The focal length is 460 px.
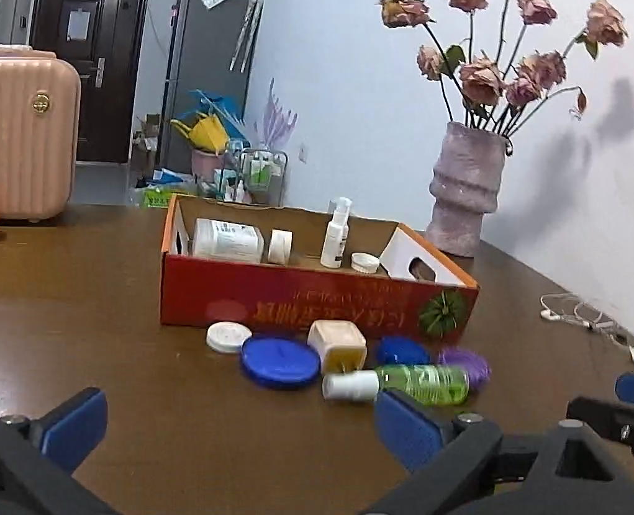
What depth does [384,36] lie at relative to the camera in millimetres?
1497

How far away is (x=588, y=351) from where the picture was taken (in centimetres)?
56.0

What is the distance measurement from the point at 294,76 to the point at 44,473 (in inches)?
95.49

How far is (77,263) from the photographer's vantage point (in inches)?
19.12

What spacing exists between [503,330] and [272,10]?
2.68m

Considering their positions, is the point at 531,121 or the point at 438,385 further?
the point at 531,121

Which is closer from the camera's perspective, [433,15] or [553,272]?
[553,272]

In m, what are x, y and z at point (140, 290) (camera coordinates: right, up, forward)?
(-0.184, -0.034, 0.460)

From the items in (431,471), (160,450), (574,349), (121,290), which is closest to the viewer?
(431,471)

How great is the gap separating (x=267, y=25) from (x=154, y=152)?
1.44 m

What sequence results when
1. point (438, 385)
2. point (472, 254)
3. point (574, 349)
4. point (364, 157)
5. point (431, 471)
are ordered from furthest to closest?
point (364, 157)
point (472, 254)
point (574, 349)
point (438, 385)
point (431, 471)

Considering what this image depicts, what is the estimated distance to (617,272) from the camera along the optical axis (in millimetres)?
718

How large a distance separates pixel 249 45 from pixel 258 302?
2.99m

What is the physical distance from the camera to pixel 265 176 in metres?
2.17

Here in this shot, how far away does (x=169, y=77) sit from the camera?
9.489 ft

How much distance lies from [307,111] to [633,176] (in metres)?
1.64

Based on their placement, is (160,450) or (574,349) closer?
(160,450)

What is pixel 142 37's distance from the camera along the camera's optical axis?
413.0cm

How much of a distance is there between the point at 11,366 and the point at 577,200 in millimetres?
931

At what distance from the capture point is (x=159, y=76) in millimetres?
4352

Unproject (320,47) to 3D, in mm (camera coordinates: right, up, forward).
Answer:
(41, 970, 1999)

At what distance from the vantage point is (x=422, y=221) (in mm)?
1313

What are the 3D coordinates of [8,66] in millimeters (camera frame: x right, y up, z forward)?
(-387, 257, 466)
